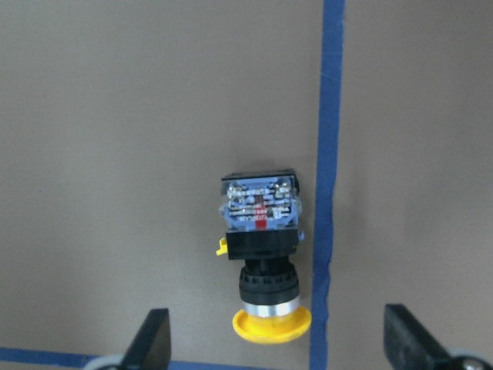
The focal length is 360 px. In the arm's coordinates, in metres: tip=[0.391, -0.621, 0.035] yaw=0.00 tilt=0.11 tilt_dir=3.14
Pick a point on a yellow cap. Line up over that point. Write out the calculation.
Yellow cap: at (276, 329)
Going straight down, the gripper lands at: (274, 312)
Gap right in the picture ~ 0.000 m
Gap up in the picture ~ -0.009 m
Picture right, in the arm's axes = (cos(yaw), sin(yaw)) = (cos(0.00), sin(0.00)) = (1.000, 0.000)
Picture up, in the arm's axes = (-sin(yaw), cos(yaw)) = (0.000, 1.000)
Move = gap right * picture right + gap up * picture up = 0.000 * (1.000, 0.000) + (-0.009) * (0.000, 1.000) = (0.000, -0.009) m
New position = tip + move = (0.391, -0.621) + (0.000, -0.009) = (0.391, -0.630) m
Length of the move = sqrt(0.000**2 + (-0.009)**2) = 0.009 m
Already lined up (within 0.02 m)? 0.009 < 0.02, so yes
